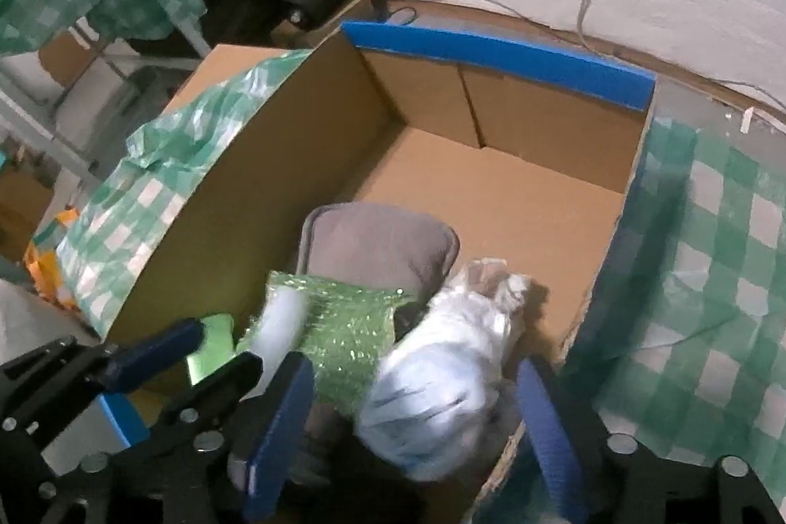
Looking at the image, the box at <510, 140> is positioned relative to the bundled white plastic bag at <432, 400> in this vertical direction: up.
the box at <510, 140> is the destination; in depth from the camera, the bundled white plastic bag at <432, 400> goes farther
